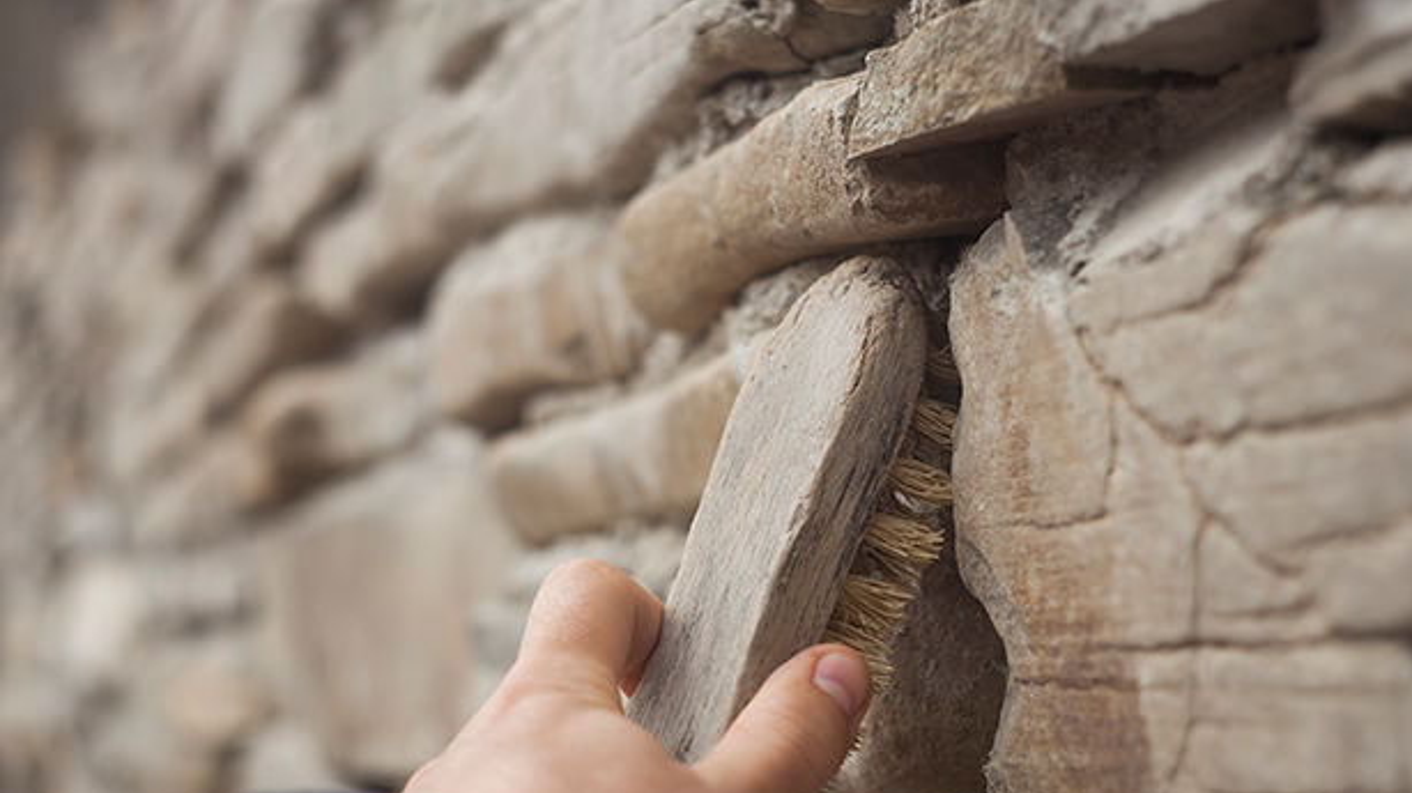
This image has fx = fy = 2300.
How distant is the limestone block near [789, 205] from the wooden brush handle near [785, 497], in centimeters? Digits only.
8
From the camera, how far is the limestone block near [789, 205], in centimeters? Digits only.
59
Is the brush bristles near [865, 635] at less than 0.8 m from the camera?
yes
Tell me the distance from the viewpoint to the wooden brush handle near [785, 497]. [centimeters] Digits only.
55
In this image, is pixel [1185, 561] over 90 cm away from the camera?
no
